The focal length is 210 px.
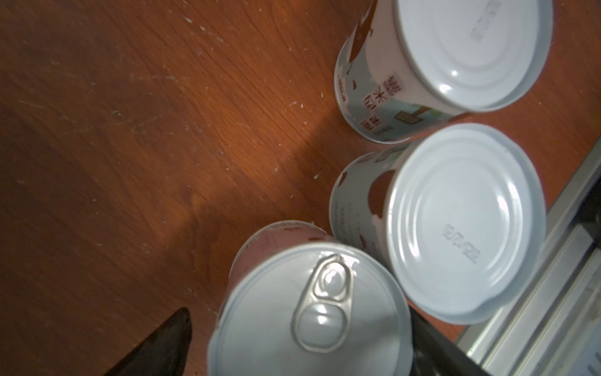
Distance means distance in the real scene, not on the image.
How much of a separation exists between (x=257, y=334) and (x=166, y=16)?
0.157 meters

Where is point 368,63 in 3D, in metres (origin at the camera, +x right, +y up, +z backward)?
(0.034, 0.058, -0.099)

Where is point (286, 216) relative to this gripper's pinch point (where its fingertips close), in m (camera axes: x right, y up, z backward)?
(-0.005, 0.038, -0.039)

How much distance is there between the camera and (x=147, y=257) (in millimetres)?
119

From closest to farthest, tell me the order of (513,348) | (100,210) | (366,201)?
(366,201)
(100,210)
(513,348)

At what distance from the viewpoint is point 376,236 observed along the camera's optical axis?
8.4cm

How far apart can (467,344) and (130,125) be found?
269mm

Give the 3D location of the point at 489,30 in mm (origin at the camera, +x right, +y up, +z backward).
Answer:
(79, 63, -86)

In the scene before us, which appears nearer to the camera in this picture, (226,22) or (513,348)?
(226,22)

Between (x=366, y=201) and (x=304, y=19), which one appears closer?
(x=366, y=201)

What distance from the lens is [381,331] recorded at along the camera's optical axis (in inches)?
3.10

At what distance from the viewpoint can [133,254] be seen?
0.118m

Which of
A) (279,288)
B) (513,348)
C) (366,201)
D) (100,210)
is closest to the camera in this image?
(279,288)

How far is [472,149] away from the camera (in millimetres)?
83

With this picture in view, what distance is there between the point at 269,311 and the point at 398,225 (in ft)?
0.176

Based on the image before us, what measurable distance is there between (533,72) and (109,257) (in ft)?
0.721

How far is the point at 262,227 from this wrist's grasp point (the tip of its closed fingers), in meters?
0.053

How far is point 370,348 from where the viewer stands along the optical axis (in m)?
0.078

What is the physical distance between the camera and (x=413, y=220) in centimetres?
7.8

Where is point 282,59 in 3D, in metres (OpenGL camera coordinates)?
(-0.008, 0.079, -0.131)

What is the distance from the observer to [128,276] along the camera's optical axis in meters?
0.117

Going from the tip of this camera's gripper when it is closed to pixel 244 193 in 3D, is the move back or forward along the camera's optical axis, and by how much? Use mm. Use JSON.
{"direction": "forward", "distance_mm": 34}

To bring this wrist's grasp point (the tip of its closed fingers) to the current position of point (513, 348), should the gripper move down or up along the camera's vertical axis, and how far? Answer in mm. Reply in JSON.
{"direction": "down", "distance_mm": 63}

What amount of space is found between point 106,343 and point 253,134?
136 mm

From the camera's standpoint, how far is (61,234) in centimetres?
11.1

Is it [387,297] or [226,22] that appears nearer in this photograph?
[387,297]

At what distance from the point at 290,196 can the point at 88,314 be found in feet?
0.411
